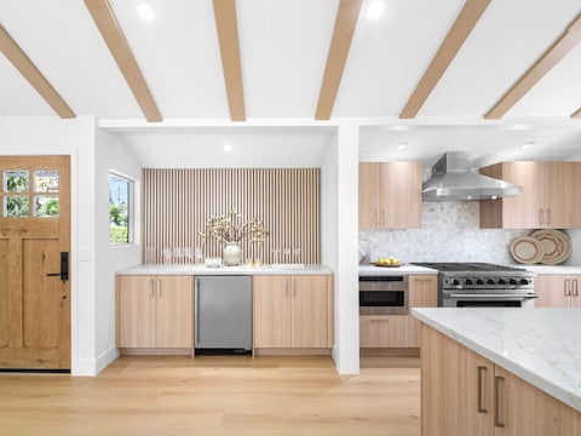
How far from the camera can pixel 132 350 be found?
3857mm

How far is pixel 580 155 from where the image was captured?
14.9ft

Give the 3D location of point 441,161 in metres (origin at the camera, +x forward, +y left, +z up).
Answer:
(4.48, -1.74, 0.65)

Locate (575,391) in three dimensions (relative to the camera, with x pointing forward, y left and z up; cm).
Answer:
(99, -71, -43)

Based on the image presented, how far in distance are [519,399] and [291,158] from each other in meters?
3.53

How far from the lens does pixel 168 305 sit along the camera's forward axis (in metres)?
3.79

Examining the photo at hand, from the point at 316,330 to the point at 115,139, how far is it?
2.88 m

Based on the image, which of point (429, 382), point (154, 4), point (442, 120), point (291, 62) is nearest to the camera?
point (429, 382)

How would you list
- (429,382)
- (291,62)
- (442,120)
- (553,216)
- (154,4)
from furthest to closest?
(553,216)
(442,120)
(291,62)
(154,4)
(429,382)

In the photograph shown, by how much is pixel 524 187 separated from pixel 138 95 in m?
4.22

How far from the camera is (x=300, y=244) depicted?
15.5 ft

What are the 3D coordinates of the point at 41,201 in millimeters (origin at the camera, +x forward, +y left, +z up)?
(3331, 2345, 153)

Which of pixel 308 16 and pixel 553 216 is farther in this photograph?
pixel 553 216

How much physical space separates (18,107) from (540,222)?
18.2 feet

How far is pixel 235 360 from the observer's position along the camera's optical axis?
3.78 metres

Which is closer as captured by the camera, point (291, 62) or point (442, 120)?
point (291, 62)

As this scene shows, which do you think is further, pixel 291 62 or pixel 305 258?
pixel 305 258

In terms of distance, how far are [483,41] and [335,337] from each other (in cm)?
278

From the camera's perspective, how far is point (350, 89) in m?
3.16

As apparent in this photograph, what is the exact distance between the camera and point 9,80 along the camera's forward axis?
2832mm

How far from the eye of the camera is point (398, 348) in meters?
4.03

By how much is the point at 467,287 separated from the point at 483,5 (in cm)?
260

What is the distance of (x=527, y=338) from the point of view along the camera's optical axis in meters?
1.45
